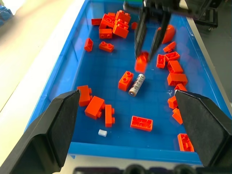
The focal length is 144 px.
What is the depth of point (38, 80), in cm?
26.3
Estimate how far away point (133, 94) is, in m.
0.236
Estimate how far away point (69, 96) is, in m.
0.081
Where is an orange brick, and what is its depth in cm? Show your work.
Location: (125, 80)
Edges: (120, 89), (131, 72)
Apparent size = √((131 − 120)² + (89 − 72)²) = 20 px
Actual size ≈ 3.5 cm
Distance = focal length × actual size / apparent size = 144 × 3.5 / 20 = 25.2 cm
